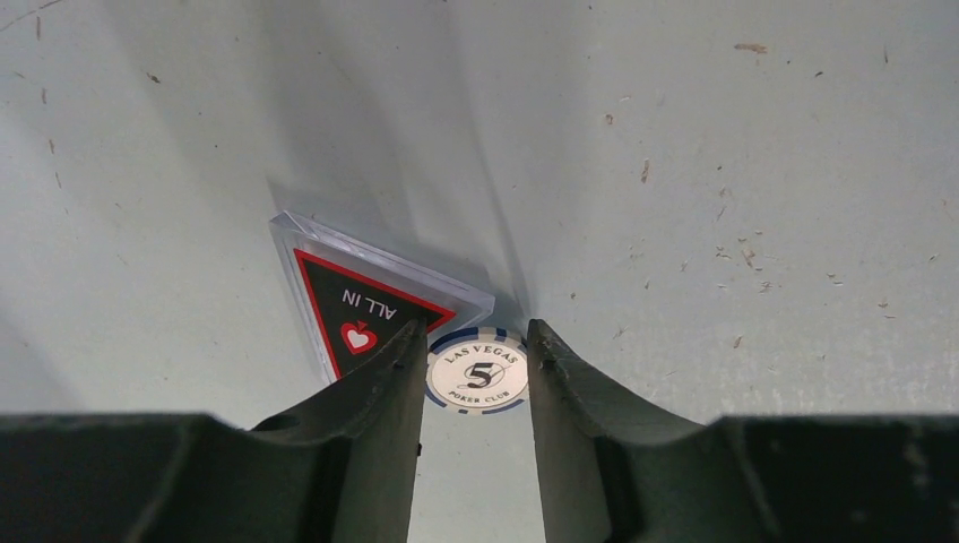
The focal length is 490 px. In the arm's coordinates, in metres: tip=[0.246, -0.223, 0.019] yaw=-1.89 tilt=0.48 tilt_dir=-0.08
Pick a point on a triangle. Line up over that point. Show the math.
Triangle: pixel (364, 310)
Where the gripper would land: (478, 331)
Error right in the image ~ -0.036 m
Error up in the image ~ 0.005 m
Image right, in the arm's axes = (cos(yaw), sin(yaw)) = (cos(-1.89), sin(-1.89)) = (-0.314, -0.949)
Image up, in the arm's axes = (-sin(yaw), cos(yaw)) = (0.949, -0.314)
Move = error right * image right + error up * image up = -0.036 * (-0.314, -0.949) + 0.005 * (0.949, -0.314) = (0.016, 0.033) m
Target = tip + move = (0.246, -0.223) + (0.016, 0.033) = (0.262, -0.190) m
Distance to move = sqrt(0.016**2 + 0.033**2) = 0.037 m
Already lined up (within 0.02 m)? 0.037 >= 0.02, so no
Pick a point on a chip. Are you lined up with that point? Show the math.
Chip: pixel (477, 355)
Where the gripper would land: (478, 331)
Error right in the image ~ 0.000 m
Error up in the image ~ -0.009 m
Image right, in the arm's axes = (cos(yaw), sin(yaw)) = (cos(-1.89), sin(-1.89)) = (-0.314, -0.949)
Image up, in the arm's axes = (-sin(yaw), cos(yaw)) = (0.949, -0.314)
Move = error right * image right + error up * image up = 0.000 * (-0.314, -0.949) + (-0.009) * (0.949, -0.314) = (-0.009, 0.003) m
Target = tip + move = (0.246, -0.223) + (-0.009, 0.003) = (0.237, -0.220) m
Distance to move = sqrt((-0.009)**2 + 0.003**2) = 0.009 m
Lined up (within 0.02 m)? 0.009 < 0.02, so yes
